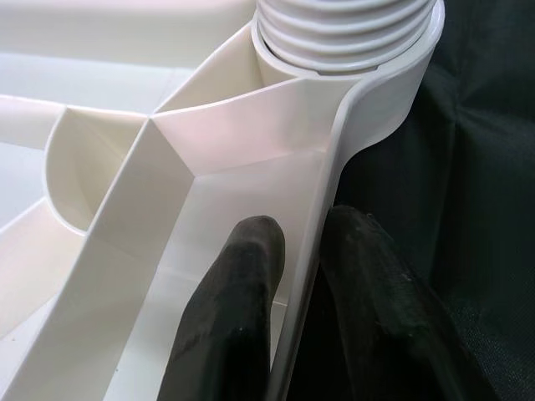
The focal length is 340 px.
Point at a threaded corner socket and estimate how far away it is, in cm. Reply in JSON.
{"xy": [347, 34], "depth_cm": 8.9}
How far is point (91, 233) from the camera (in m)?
0.105
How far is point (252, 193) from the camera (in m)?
0.139
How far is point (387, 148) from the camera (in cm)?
13.1
